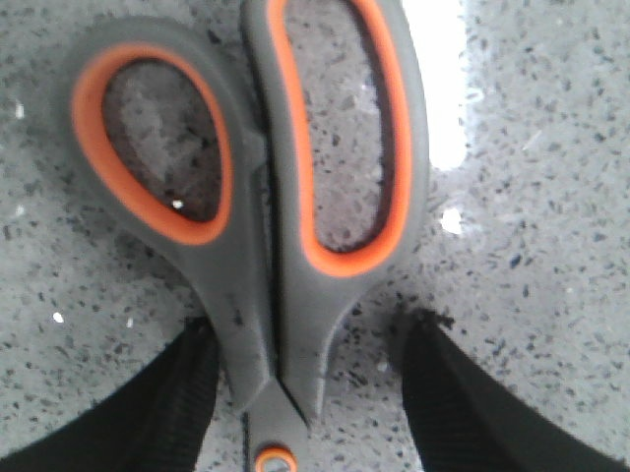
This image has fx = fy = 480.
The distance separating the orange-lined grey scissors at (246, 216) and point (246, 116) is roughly 2 cm.
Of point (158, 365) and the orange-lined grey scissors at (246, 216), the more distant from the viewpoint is the orange-lined grey scissors at (246, 216).
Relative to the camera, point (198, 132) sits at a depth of 11 cm.
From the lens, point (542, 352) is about 13 cm away.
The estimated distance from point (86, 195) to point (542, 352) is 12 cm.
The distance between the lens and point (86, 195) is 12 cm.
